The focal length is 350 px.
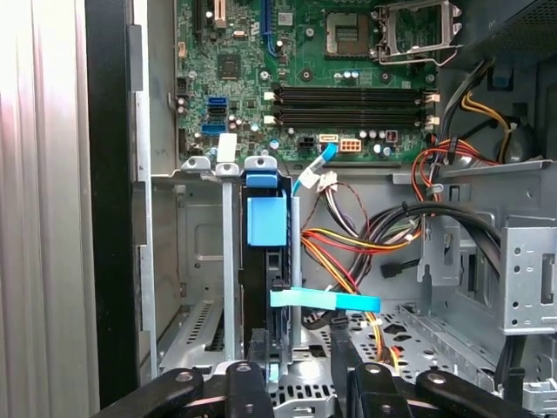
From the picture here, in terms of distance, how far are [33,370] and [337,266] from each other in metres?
0.322

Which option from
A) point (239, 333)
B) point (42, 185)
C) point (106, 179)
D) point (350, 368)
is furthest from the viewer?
point (42, 185)

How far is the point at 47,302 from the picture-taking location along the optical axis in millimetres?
338

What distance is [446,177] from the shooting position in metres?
0.301

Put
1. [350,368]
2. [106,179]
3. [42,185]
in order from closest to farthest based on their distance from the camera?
[350,368] → [106,179] → [42,185]

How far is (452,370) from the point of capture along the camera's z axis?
0.757ft

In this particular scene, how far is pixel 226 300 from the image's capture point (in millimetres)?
190

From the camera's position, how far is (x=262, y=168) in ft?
0.596

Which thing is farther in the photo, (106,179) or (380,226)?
(380,226)

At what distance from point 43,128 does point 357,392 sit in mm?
363

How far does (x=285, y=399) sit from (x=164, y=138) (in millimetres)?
213

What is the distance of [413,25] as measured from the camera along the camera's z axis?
31.8cm

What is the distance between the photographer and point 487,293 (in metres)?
0.322

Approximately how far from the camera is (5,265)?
33.3cm

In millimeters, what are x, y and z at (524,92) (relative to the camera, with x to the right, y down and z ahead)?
(245, -121, 339)

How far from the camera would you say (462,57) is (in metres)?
0.307

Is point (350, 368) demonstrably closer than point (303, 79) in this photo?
Yes

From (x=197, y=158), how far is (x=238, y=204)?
0.033m

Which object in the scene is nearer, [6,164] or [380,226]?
[380,226]

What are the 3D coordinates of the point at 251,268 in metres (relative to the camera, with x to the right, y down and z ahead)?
(-0.015, 0.030, 0.190)

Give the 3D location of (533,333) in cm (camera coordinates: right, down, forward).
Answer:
(14.3, 6.7, 19.1)

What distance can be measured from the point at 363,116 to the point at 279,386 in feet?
0.777

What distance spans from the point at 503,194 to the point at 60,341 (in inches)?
16.32
